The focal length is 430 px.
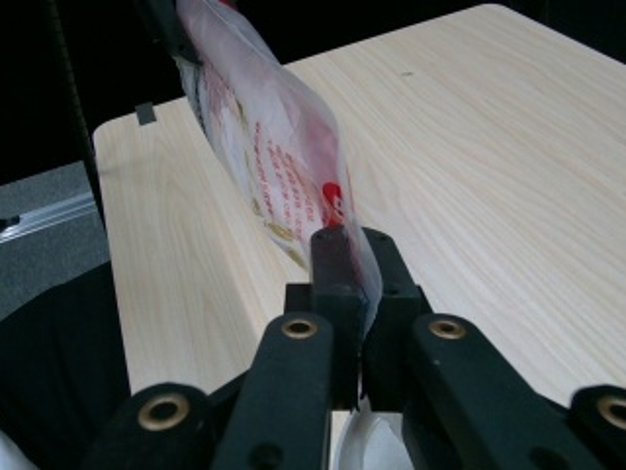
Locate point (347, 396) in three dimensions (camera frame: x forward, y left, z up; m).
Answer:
(0.085, -0.007, -0.032)

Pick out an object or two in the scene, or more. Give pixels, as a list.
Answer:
- packet (274, 138)

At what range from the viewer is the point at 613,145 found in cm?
40.4

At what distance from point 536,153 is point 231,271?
307mm

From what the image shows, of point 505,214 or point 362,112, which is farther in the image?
point 362,112

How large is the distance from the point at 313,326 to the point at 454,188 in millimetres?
343

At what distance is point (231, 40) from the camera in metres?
0.149

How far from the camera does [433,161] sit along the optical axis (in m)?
0.412

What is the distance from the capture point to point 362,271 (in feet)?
0.295

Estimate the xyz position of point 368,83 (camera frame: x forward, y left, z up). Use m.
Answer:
(0.513, -0.067, 0.183)

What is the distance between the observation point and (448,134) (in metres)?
0.438

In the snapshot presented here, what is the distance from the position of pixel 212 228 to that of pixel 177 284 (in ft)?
0.208

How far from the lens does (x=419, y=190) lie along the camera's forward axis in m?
0.390

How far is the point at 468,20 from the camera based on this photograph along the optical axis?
1.943 feet

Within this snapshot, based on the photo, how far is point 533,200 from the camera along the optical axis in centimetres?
36.9

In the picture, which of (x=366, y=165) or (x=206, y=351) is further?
(x=366, y=165)

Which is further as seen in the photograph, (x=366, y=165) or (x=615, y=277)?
(x=366, y=165)

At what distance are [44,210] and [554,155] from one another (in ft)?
4.647
